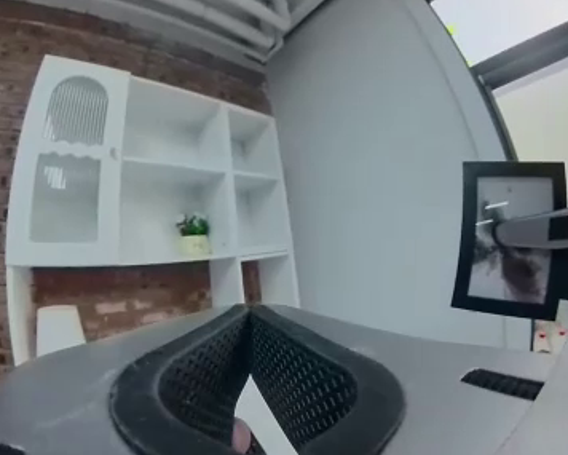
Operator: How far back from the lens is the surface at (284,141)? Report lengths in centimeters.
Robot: 150.1 cm from the camera.
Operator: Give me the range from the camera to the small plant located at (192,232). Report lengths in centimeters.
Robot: Estimated at 90.6 cm.
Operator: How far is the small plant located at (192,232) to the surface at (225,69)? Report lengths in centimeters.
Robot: About 113.3 cm, straight-line.
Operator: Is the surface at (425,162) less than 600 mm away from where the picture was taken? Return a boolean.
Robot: False
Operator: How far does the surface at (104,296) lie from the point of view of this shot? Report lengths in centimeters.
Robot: Estimated at 77.6 cm.
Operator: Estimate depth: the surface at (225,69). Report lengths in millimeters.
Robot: 1324 mm, roughly.
